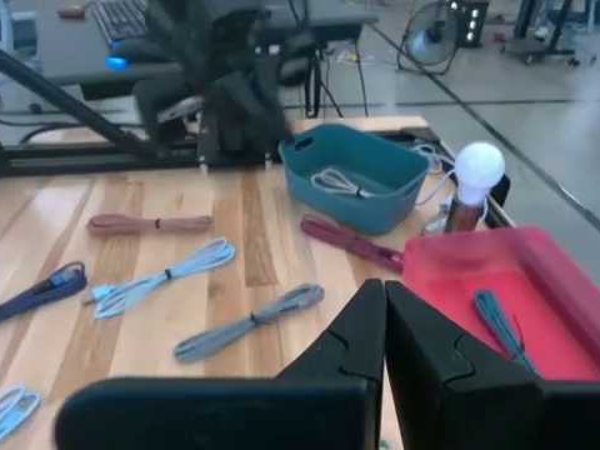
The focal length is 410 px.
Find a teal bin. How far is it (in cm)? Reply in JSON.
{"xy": [388, 169], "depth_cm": 64.4}
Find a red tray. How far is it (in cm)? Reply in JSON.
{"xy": [585, 343], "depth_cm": 43.4}
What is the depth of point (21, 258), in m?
0.491
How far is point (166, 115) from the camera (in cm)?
36.6
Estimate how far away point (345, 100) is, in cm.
330.3
